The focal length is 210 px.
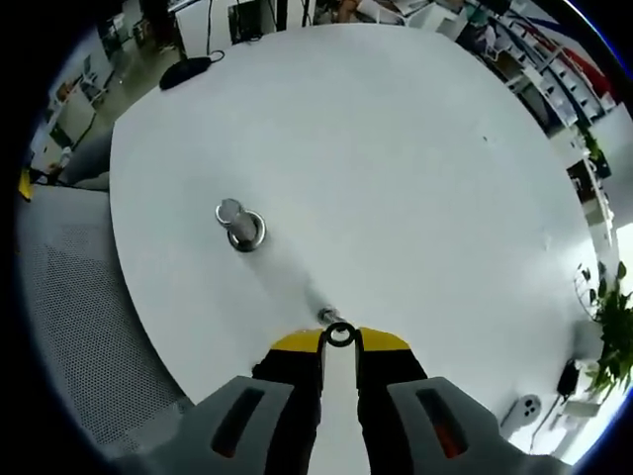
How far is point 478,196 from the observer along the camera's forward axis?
0.247 meters

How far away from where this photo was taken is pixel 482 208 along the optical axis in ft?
0.800

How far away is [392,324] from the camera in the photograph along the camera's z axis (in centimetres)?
18.9

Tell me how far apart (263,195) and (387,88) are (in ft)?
0.895

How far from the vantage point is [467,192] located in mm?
245

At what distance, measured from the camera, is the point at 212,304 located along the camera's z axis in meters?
0.169

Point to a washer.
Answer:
(338,335)

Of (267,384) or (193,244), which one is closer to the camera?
(267,384)

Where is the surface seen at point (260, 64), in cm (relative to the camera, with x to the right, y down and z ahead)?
(-12.9, -30.9, 26.0)

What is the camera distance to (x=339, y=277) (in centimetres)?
19.4

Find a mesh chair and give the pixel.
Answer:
[80, 317]

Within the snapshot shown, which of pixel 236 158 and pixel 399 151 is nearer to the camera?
pixel 236 158

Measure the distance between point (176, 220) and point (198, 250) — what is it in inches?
1.91

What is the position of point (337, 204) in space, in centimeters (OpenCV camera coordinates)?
(0.5, -3.5, 21.1)

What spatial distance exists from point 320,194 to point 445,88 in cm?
39.2

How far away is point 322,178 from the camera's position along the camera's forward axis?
0.216 m

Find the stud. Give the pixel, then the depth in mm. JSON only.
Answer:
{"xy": [236, 224], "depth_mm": 133}

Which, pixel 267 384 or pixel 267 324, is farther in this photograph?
pixel 267 324

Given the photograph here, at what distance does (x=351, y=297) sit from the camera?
7.50 inches

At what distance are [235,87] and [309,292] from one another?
1.043 feet
